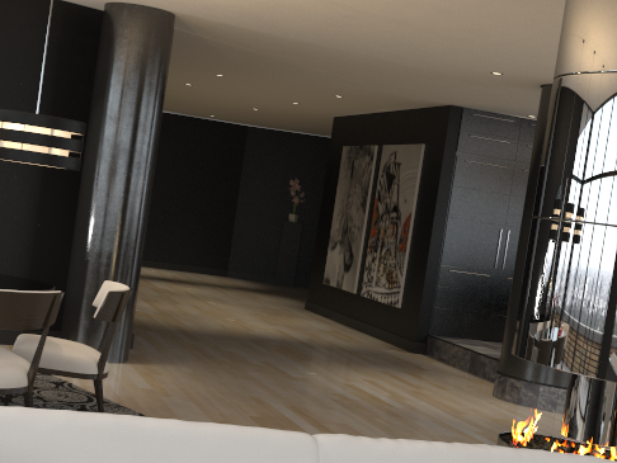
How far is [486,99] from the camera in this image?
11.4 m

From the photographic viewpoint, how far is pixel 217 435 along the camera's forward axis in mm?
2801

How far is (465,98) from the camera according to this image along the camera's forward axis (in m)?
11.5

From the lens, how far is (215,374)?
28.7 ft

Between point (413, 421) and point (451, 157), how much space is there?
4.88m

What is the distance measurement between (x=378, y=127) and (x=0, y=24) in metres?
6.55

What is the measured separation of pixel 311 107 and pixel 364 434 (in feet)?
26.7

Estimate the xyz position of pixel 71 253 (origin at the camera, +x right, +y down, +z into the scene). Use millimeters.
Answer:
(-1841, 168, 8640)

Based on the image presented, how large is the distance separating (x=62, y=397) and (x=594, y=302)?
3687 mm

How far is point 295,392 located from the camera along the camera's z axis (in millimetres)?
8473

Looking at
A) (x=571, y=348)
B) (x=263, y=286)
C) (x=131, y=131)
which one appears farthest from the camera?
(x=263, y=286)

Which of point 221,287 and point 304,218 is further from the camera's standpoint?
point 304,218

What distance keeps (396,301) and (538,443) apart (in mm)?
7893

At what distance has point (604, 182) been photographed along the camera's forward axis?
14.4 ft

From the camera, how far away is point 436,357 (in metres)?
12.1

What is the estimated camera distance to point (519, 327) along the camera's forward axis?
476 centimetres

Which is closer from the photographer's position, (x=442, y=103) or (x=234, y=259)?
(x=442, y=103)

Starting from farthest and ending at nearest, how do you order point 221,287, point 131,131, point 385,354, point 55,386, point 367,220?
point 221,287, point 367,220, point 385,354, point 131,131, point 55,386

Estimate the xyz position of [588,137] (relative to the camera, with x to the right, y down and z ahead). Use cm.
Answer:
(110, -37, 448)

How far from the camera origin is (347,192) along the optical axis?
14.8 metres

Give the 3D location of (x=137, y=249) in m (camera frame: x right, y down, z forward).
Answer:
(-1.32, 0.14, 8.63)

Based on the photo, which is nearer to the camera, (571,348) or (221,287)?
(571,348)

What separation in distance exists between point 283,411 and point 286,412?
0.04 meters
